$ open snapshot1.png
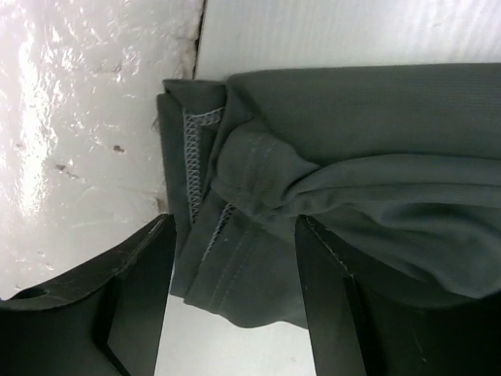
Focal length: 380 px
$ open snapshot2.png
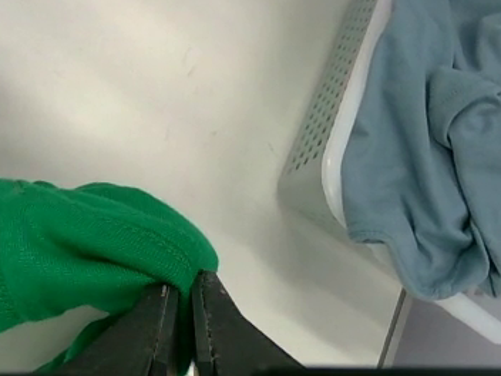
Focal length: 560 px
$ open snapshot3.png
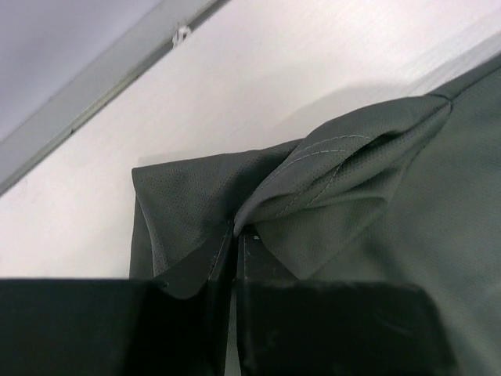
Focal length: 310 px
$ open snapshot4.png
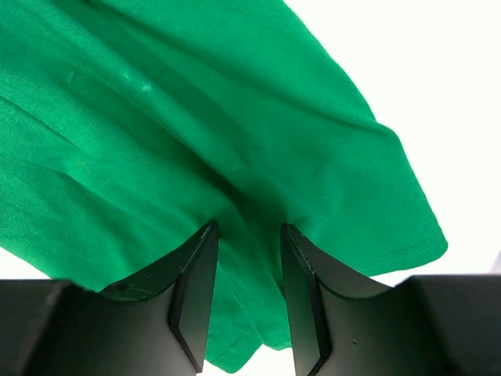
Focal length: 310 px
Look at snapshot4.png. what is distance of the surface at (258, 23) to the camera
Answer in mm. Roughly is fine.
About 112 millimetres.
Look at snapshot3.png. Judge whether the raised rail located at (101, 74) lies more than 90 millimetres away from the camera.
Yes.
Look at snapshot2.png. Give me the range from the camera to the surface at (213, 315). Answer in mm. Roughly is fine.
About 105 millimetres.
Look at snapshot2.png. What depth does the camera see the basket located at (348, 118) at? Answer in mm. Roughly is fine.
About 361 millimetres.
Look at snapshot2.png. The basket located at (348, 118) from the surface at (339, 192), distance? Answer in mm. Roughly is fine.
About 49 millimetres.
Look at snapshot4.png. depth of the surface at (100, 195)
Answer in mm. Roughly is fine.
About 133 millimetres.
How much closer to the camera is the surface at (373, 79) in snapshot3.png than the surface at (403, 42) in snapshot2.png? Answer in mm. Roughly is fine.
228 millimetres.
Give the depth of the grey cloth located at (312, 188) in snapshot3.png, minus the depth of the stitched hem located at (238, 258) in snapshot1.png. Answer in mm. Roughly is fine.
-69 millimetres.
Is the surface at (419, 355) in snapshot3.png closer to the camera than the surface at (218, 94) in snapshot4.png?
Yes.
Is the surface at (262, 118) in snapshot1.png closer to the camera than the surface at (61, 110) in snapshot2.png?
Yes.
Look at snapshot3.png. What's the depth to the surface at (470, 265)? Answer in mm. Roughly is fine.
About 132 millimetres.
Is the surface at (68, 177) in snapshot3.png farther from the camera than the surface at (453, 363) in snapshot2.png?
No.
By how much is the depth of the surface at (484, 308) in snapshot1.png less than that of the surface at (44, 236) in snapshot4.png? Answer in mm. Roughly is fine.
96 millimetres.
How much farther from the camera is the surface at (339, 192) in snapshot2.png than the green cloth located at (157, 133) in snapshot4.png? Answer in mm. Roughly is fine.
220 millimetres.
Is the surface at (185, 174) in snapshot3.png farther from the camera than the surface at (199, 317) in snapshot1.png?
No.
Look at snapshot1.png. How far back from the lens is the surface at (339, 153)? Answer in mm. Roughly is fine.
About 184 millimetres.
